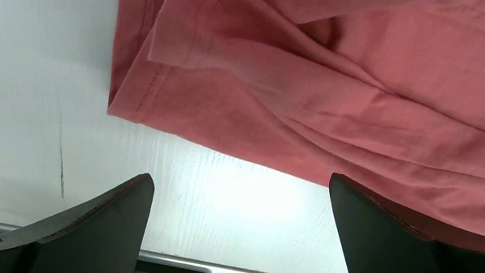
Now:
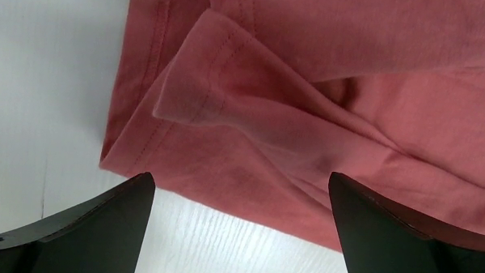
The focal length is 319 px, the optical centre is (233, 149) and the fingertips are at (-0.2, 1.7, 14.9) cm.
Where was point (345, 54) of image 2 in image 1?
out of view
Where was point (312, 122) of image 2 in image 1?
[299, 63]
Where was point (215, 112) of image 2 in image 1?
[204, 55]
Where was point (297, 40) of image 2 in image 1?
out of view
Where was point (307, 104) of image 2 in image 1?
[293, 45]
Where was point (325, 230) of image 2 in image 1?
[317, 168]
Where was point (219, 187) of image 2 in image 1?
[217, 129]
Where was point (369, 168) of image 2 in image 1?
[355, 107]
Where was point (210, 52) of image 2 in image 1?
out of view
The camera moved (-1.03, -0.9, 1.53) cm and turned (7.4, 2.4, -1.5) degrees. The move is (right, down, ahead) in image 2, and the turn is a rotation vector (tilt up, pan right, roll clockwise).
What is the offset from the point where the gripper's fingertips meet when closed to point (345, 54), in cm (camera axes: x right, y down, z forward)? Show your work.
Same point in image 1: out of view, so can't triangulate
Estimated depth ≈ 13.9 cm
Right of the camera = (x - centre x) × depth / focal length = (345 - 233) × 13.9 / 319 = 4.9 cm
Down from the camera = (y - centre y) × depth / focal length = (54 - 149) × 13.9 / 319 = -4.1 cm
Offset = (right, down, depth) - fingertips = (4.9, -4.1, 13.9) - (-0.2, 1.7, 14.9) = (5.1, -5.8, -1.0) cm
If I closed now, would that point be between the fingertips? no
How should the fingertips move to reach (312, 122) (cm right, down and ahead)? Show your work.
Same point in image 1: (299, 63)
Lens distortion: small
With the camera's turn undone = (299, 63) rotated by (-7.4, -2.4, 1.5) degrees = (285, 108)
Parallax in x = 285 - 312 = -27 px
Pixels from centre = 285 - 233 = 52 px
Depth = (focal length × move right - pixels from centre × move ahead) / parallax = (319 × (-1.03) - 52 × 1.53) / (-27) = (-328.57 - 79.56) / (-27) = -408.13 / (-27) = 15.1 cm
Right of the camera = (x - centre x) × depth / focal length = (312 - 233) × 15.1 / 319 = 3.7 cm
Down from the camera = (y - centre y) × depth / focal length = (122 - 149) × 15.1 / 319 = -1.3 cm
Offset = (right, down, depth) - fingertips = (3.7, -1.3, 15.1) - (-0.2, 1.7, 14.9) = (3.9, -3.0, 0.2) cm
If I closed now, would that point be between the fingertips? no
